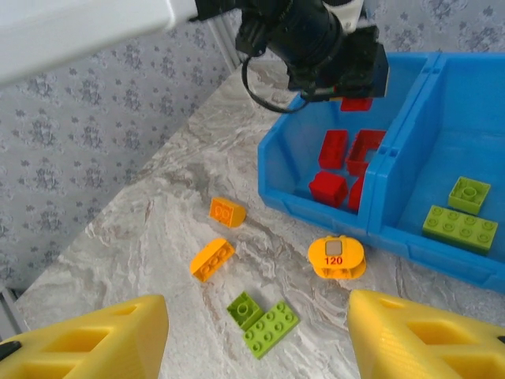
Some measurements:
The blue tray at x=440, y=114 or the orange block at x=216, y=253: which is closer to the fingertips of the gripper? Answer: The orange block
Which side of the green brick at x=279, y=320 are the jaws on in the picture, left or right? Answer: Left
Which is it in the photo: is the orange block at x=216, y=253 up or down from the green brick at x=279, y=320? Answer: Up
